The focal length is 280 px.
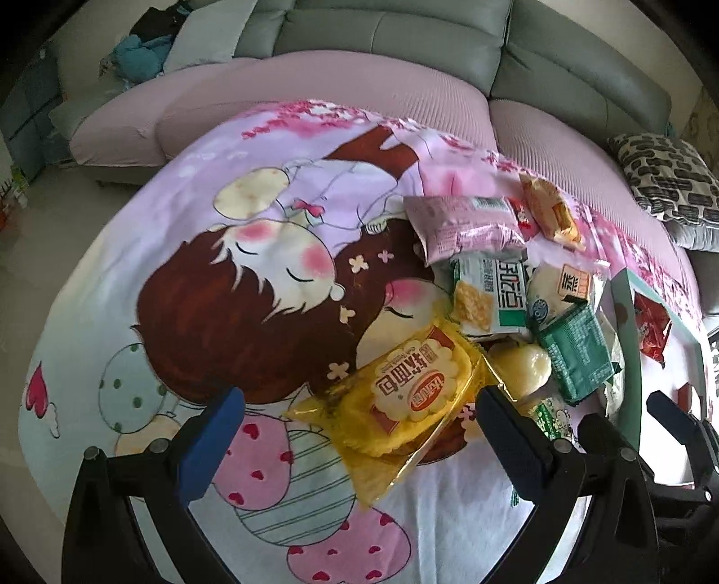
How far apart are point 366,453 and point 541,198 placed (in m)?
0.29

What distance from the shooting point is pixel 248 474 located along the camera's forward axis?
0.12 metres

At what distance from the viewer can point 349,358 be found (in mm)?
160

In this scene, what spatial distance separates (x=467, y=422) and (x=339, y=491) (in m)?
0.08

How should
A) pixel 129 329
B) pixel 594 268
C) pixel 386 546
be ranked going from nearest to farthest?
1. pixel 386 546
2. pixel 129 329
3. pixel 594 268

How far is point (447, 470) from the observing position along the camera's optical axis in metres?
0.13

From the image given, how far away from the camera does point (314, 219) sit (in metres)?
0.20

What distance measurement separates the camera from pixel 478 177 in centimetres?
25.3

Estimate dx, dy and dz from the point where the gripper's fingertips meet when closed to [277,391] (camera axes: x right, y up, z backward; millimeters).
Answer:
(-45, -11, -13)

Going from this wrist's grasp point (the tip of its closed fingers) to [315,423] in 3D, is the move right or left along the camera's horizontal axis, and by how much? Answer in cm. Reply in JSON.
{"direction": "left", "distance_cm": 2.2}

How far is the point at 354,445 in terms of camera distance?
0.384 ft

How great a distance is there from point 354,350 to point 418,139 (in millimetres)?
261

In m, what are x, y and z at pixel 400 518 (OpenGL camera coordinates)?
(0.023, -0.114, -0.118)

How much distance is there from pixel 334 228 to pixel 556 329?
163 mm

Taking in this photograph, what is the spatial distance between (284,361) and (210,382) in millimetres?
46

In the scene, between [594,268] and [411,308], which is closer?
[411,308]

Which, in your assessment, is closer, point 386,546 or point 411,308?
point 386,546

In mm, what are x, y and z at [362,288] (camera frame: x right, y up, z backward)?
(3, 14, -183)

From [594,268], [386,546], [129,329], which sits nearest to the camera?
[386,546]

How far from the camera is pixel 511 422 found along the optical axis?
0.08m

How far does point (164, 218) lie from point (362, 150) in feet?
0.67

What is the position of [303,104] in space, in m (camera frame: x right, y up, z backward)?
(-0.079, 0.295, -0.311)

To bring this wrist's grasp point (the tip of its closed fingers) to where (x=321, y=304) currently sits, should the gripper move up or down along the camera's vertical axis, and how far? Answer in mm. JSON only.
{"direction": "up", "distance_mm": 38}

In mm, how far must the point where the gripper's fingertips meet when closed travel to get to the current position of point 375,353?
35

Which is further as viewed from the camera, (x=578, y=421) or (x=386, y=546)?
(x=578, y=421)

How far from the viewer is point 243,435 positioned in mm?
129

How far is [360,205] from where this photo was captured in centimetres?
20.7
